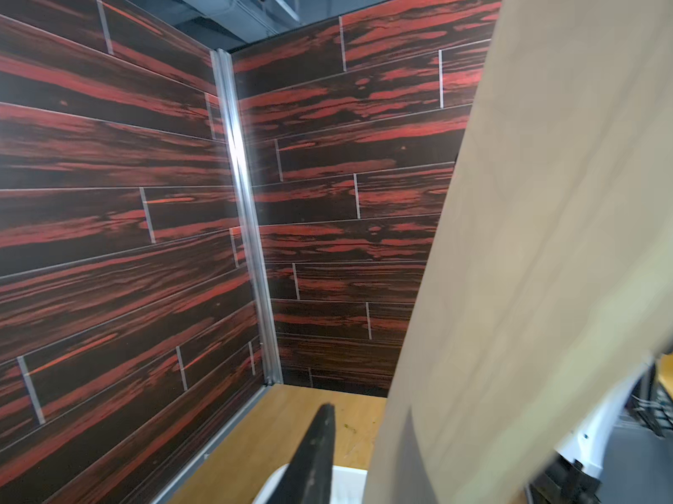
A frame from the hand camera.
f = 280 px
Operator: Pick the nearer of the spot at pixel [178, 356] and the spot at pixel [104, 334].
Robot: spot at pixel [104, 334]
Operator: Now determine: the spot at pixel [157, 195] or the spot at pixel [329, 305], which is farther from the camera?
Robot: spot at pixel [329, 305]
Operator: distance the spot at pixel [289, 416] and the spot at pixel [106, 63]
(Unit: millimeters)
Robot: 818
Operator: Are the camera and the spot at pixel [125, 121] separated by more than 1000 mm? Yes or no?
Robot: no
